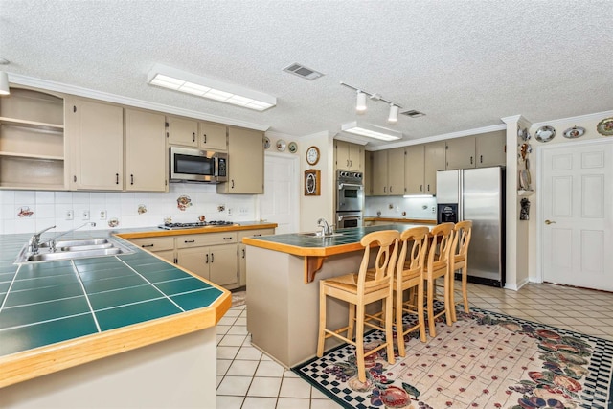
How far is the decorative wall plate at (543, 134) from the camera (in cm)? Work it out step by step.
Edges: (534, 133), (555, 133)
True span ≈ 30.3 cm
Span in pixels = 555 - 534 = 21 px
Focal length ≈ 310 px
Distance = focal length × true span / span in pixels = 310 × 30.3 / 21 = 447.3 cm
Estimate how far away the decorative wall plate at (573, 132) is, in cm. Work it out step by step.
Edges: (563, 133), (585, 130)
True span ≈ 31.3 cm
Span in pixels = √((585 - 563)² + (133 - 130)²) = 22 px
Distance = focal length × true span / span in pixels = 310 × 31.3 / 22 = 441.0 cm
